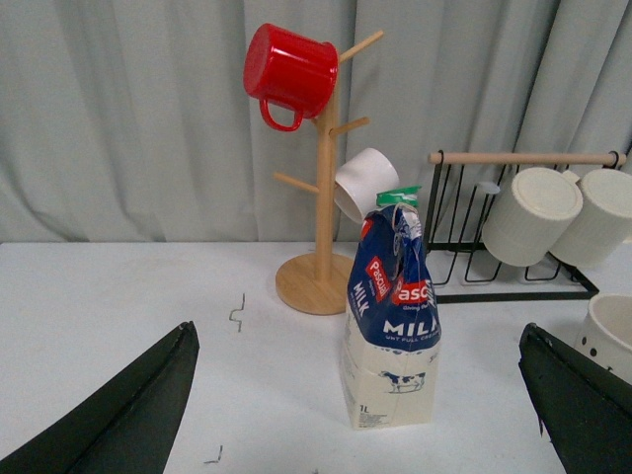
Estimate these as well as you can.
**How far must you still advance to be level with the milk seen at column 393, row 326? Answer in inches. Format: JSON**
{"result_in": 5.4}

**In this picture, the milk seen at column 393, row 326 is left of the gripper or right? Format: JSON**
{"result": "right"}

